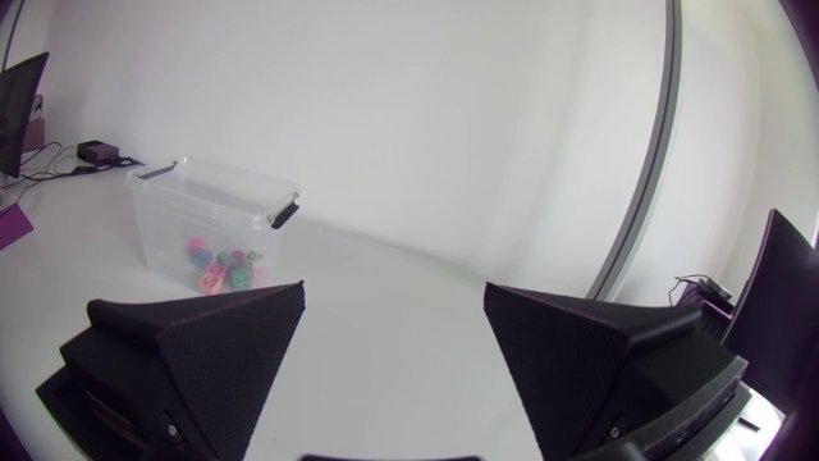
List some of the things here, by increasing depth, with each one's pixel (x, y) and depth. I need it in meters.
clear plastic storage box: [207, 227]; 0.336 m
small colorful toy: [201, 258]; 0.362 m
small colorful toy: [239, 277]; 0.374 m
small colorful toy: [209, 283]; 0.381 m
small colorful toy: [259, 275]; 0.411 m

